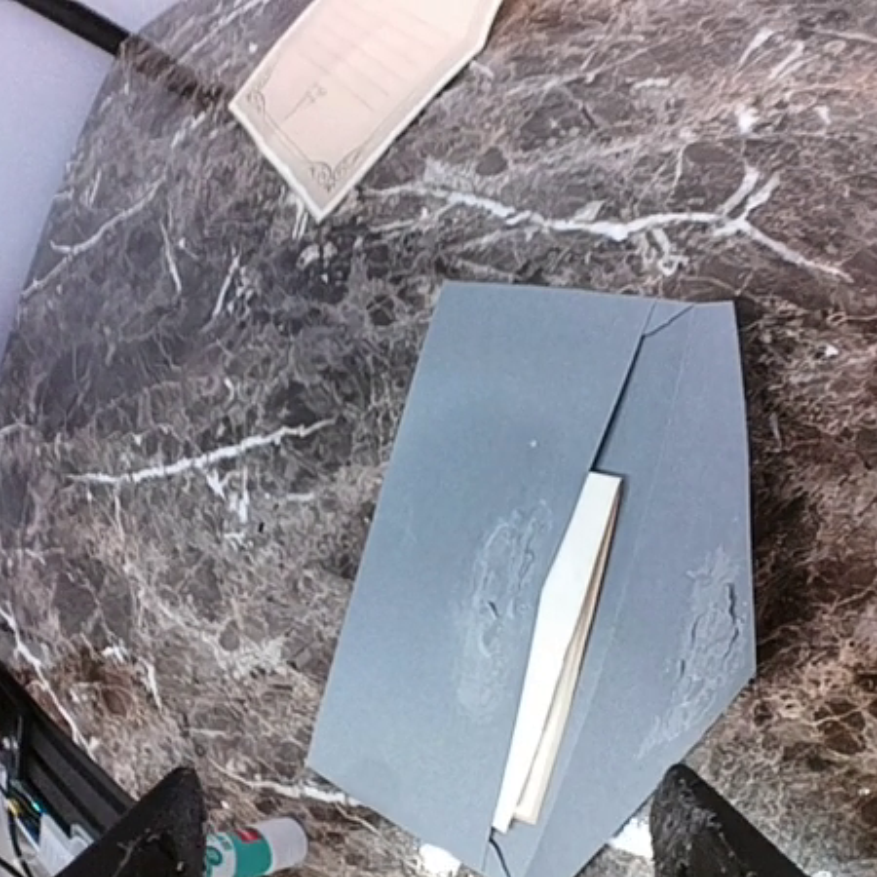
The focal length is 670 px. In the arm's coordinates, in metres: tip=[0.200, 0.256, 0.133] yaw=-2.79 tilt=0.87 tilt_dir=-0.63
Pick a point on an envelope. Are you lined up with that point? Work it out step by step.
Envelope: pixel (546, 386)
Spot straight below the gripper: (636, 713)
Offset right in the image: about -0.032 m
Offset up in the image: about 0.114 m
Image right, in the arm's axes = (cos(yaw), sin(yaw)) = (cos(-2.79), sin(-2.79)) = (-0.939, -0.344)
Image up, in the arm's axes = (-sin(yaw), cos(yaw)) = (0.344, -0.939)
Move = offset right * image right + offset up * image up = -0.032 * (-0.939, -0.344) + 0.114 * (0.344, -0.939) = (0.069, -0.096) m
Target = tip + move = (0.200, 0.256) + (0.069, -0.096) = (0.269, 0.160) m
Distance to move = sqrt(0.069^2 + (-0.096)^2) = 0.118 m
Lined up (within 0.02 m)? 0.118 >= 0.02, so no
